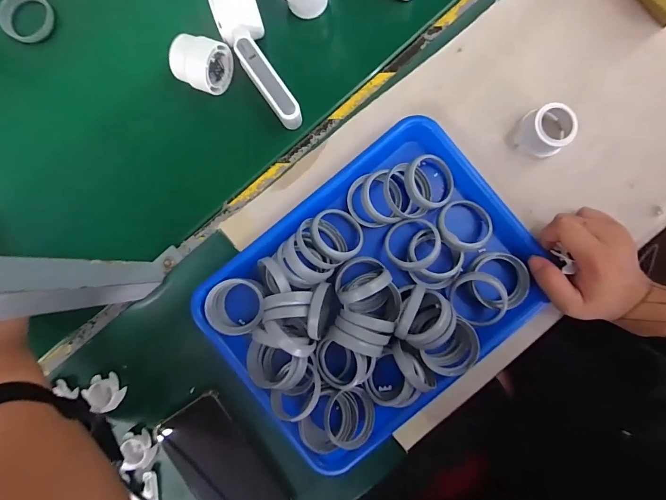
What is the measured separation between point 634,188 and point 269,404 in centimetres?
48.9

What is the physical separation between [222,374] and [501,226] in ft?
1.188

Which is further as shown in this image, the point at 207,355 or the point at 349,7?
the point at 349,7

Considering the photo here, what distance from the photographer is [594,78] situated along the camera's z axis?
440 millimetres

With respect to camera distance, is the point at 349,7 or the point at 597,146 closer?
the point at 597,146

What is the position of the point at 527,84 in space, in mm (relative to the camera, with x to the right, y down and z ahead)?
(234, -200, 448)

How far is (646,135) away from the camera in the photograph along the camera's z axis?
0.430 metres

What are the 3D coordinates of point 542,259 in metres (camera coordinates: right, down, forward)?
(0.219, 0.010, 0.387)

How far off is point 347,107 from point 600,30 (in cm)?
31.5

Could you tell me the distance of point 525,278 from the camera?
15.95 inches

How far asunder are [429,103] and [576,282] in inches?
10.15

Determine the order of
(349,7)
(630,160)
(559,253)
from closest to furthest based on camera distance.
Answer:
(559,253) → (630,160) → (349,7)

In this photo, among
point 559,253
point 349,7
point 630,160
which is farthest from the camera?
point 349,7

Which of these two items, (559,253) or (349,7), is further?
(349,7)

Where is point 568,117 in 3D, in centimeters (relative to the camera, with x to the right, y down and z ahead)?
(26.4, -14.8, 41.6)

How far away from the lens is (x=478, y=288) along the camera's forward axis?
411 mm

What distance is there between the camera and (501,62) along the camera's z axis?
1.455 feet

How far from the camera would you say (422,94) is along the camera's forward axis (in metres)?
0.442

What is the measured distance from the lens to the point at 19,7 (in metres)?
0.460

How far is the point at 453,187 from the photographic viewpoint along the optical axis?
0.421 metres

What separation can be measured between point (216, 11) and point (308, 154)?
0.582 feet

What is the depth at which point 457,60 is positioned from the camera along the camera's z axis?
438 millimetres

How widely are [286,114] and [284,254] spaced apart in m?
0.155
